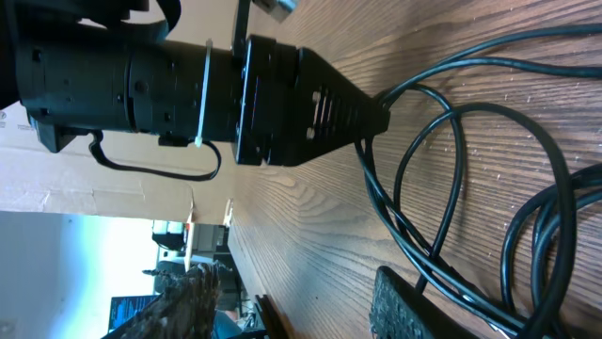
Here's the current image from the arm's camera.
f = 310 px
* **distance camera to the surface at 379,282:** 8.5 centimetres.
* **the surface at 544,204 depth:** 14.6 centimetres.
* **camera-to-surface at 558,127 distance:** 14.5 centimetres.
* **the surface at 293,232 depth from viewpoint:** 43.9 centimetres.
